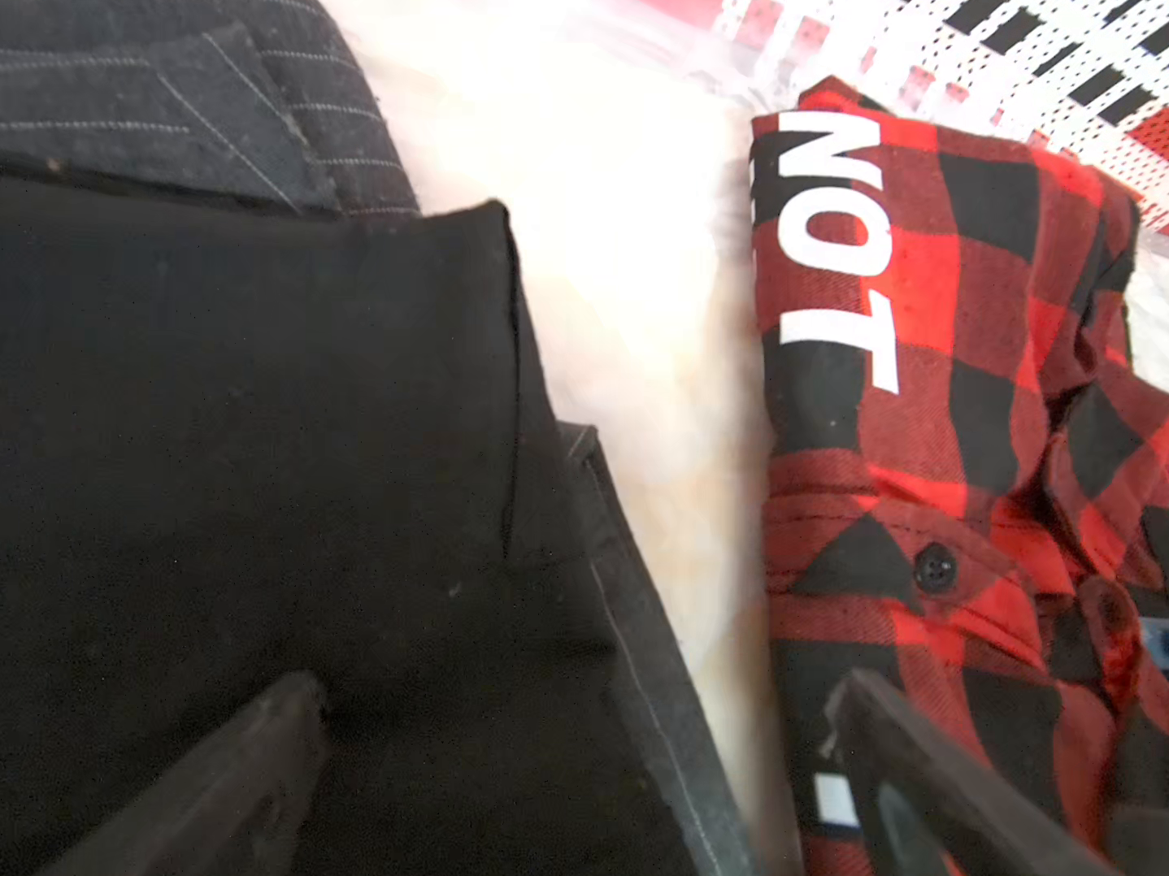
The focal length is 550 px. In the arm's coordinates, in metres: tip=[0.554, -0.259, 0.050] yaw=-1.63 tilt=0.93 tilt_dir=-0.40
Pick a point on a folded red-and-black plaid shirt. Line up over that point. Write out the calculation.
Folded red-and-black plaid shirt: at (969, 385)
Going straight down, the gripper lands at: (512, 687)
Error right in the picture ≈ 0.134 m
Error up in the picture ≈ 0.077 m
Picture right, in the arm's axes = (cos(yaw), sin(yaw)) = (cos(-1.63), sin(-1.63)) = (-0.059, -0.998)
Picture up, in the arm's axes = (-sin(yaw), cos(yaw)) = (0.998, -0.059)
Move = error right · picture right + error up · picture up = 0.134 · (-0.059, -0.998) + 0.077 · (0.998, -0.059) = (0.069, -0.138) m
Target = tip + move = (0.554, -0.259) + (0.069, -0.138) = (0.623, -0.397) m
Distance to move = √(0.069² + (-0.138)²) = 0.154 m
Lined up before the move (within 0.02 m)? 0.154 ≥ 0.02, so no
